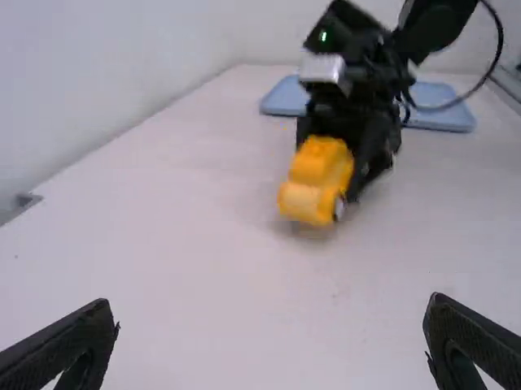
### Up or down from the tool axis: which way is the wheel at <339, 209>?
down

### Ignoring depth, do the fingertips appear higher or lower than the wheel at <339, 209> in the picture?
lower

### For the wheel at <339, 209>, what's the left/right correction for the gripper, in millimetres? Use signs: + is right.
+65

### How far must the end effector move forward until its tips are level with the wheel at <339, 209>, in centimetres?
18.4

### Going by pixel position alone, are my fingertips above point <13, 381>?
yes

